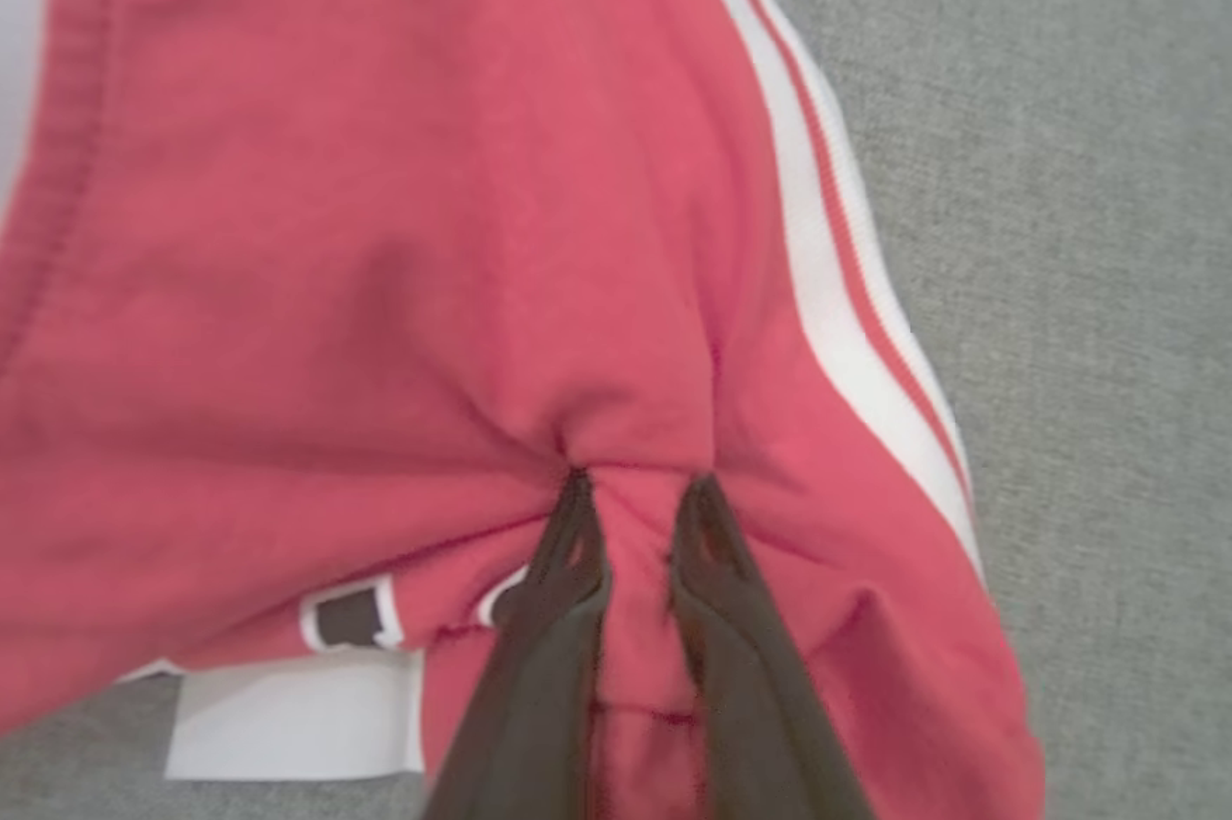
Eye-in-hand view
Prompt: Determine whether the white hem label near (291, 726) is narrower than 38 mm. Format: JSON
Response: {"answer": true}

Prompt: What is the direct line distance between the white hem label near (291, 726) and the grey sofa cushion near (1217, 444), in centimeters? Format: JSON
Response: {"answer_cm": 16.3}

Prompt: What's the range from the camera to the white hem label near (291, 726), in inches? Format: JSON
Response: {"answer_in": 3.8}

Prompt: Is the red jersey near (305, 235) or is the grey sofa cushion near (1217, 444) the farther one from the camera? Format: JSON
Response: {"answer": "grey sofa cushion"}

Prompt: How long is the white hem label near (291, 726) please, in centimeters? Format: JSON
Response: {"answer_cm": 3.4}

